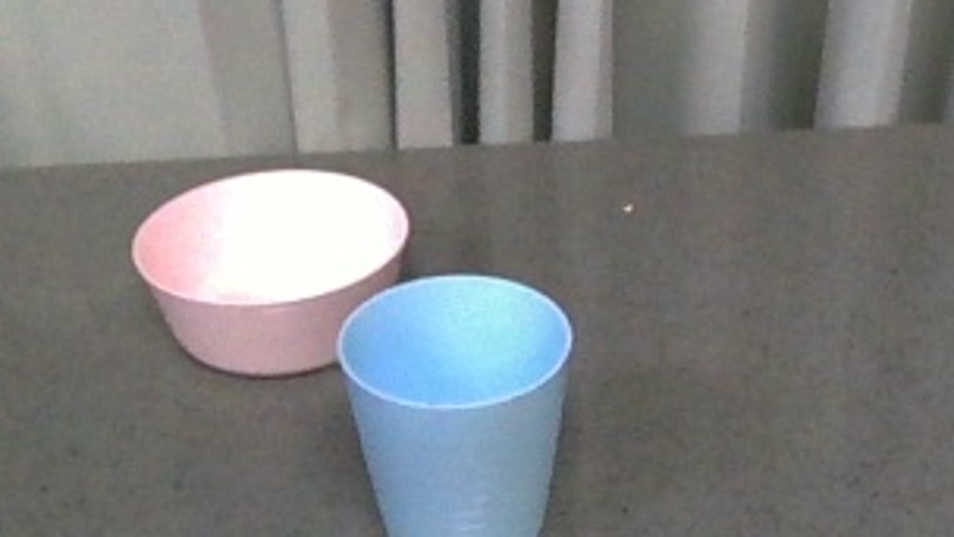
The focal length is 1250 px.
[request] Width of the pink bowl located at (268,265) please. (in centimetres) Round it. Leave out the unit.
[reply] 11
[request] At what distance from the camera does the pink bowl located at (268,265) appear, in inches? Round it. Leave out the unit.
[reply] 23
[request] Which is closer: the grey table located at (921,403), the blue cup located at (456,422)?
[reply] blue cup
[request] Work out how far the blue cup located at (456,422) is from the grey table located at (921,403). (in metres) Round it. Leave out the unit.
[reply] 0.22
